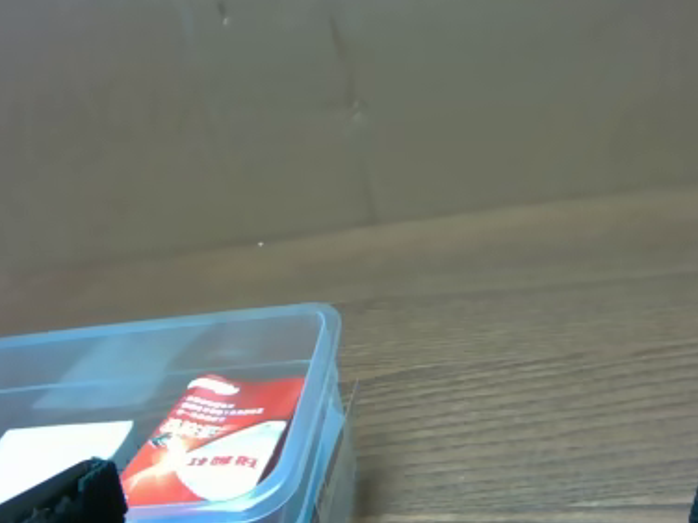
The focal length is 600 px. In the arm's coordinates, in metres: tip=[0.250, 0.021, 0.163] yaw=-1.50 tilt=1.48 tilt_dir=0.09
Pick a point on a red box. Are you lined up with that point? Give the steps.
Red box: at (212, 436)
Spot straight below the gripper: below the picture
Offset right in the picture ≈ -0.110 m
Offset up in the picture ≈ 0.144 m
Picture right, in the arm's axes = (cos(yaw), sin(yaw)) = (cos(-1.50), sin(-1.50)) = (0.071, -0.997)
Picture up, in the arm's axes = (-sin(yaw), cos(yaw)) = (0.997, 0.071)
Move = offset right * picture right + offset up * picture up = -0.110 * (0.071, -0.997) + 0.144 * (0.997, 0.071) = (0.136, 0.120) m
Target = tip + move = (0.250, 0.021) + (0.136, 0.120) = (0.386, 0.141) m
Length of the move = sqrt(0.136^2 + 0.120^2) = 0.181 m
Lined up (within 0.02 m)? 0.181 >= 0.02, so no
